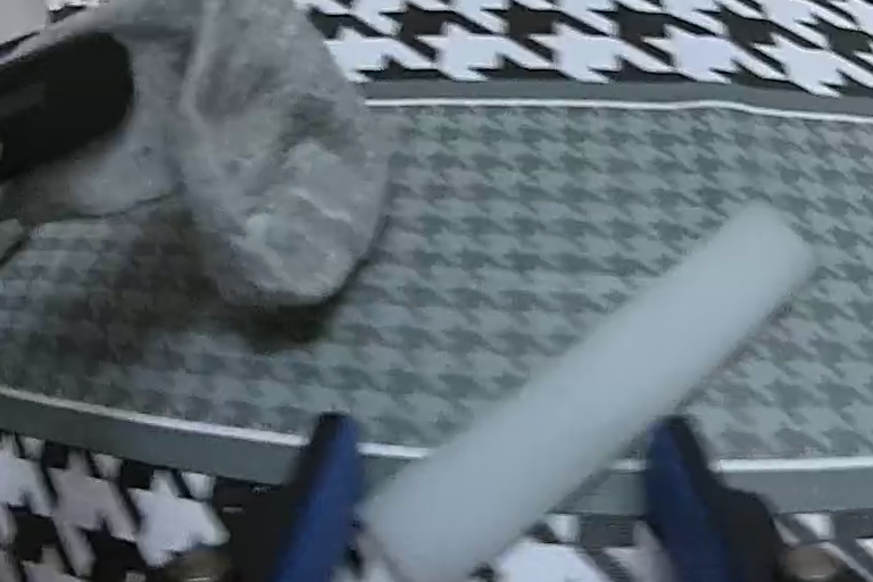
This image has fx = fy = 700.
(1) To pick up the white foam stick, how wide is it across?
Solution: 2.0 cm.
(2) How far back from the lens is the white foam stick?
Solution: 11.4 cm.
